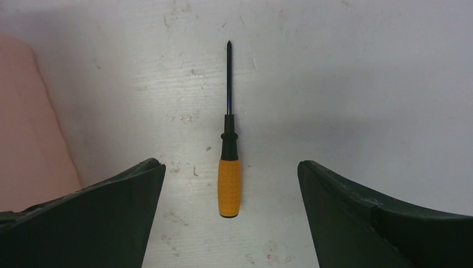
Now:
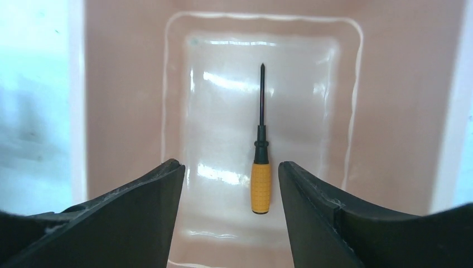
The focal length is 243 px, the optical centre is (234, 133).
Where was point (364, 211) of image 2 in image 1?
on the gripper
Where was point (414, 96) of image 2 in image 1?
out of view
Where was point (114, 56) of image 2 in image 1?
out of view
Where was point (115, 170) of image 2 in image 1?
out of view
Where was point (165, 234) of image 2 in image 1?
on the gripper
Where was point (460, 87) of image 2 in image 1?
out of view
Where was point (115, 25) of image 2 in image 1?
out of view
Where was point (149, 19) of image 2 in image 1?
out of view
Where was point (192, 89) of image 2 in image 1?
out of view
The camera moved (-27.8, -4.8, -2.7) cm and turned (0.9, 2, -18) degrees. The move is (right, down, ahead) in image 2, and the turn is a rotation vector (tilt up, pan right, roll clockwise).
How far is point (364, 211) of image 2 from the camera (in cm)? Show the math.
In image 1: it moves with the camera, so can't triangulate
Estimated depth ≈ 6.9 cm
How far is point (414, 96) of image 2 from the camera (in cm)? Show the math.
In image 1: out of view, so can't triangulate
Estimated depth ≈ 14.9 cm
